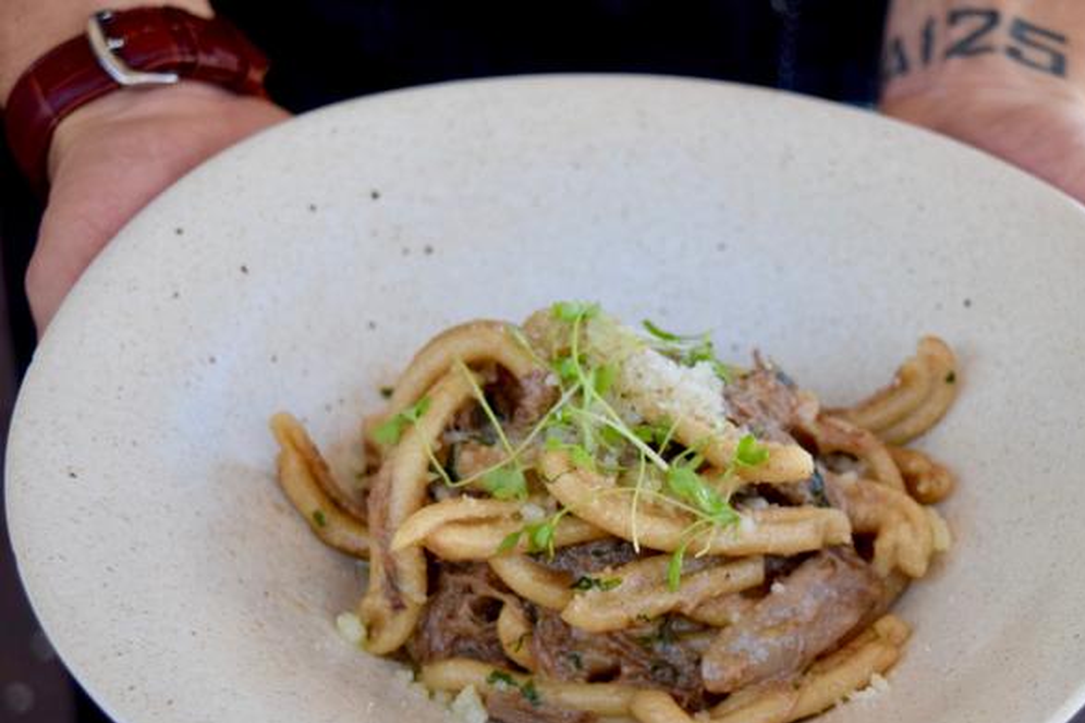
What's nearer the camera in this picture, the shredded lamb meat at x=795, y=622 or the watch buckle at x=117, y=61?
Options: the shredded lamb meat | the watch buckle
the shredded lamb meat

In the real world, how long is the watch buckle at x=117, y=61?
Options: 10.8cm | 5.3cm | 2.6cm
2.6cm

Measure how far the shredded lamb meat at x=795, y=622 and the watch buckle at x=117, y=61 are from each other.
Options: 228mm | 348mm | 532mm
228mm

